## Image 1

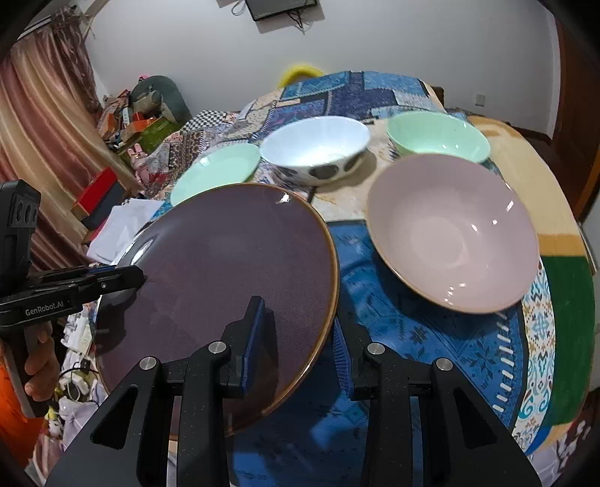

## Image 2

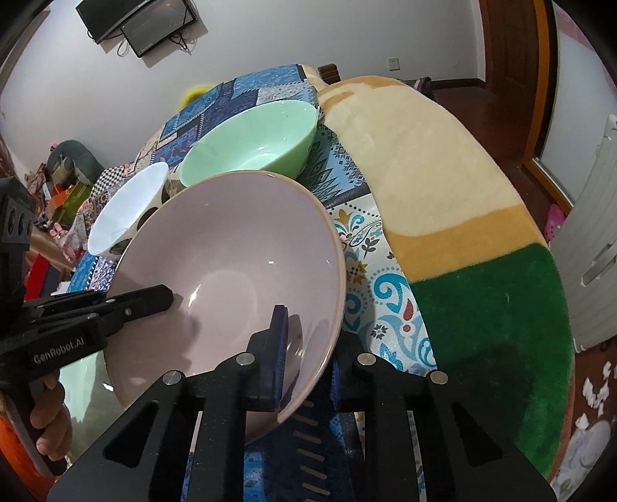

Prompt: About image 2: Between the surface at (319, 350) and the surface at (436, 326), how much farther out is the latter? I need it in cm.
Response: 2.6 cm

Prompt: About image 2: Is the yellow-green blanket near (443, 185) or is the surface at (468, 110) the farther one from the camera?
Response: the surface at (468, 110)

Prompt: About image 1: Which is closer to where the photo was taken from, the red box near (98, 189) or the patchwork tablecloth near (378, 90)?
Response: the patchwork tablecloth

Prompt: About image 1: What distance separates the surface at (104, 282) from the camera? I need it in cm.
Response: 13.8 cm

